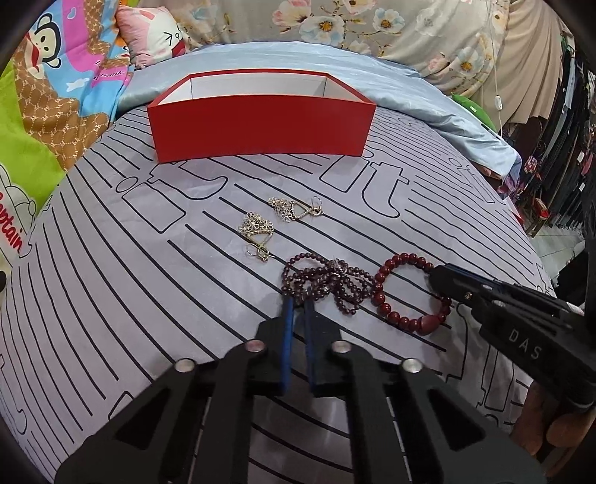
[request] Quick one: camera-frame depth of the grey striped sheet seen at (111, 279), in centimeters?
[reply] 12.0 centimetres.
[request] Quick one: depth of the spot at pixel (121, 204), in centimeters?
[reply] 16.1 centimetres.
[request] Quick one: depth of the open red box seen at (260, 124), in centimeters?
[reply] 19.5 centimetres.
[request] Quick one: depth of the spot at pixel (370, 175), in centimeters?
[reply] 22.2 centimetres.
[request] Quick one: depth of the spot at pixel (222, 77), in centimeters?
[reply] 27.8 centimetres.
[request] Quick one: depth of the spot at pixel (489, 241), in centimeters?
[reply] 18.7 centimetres.
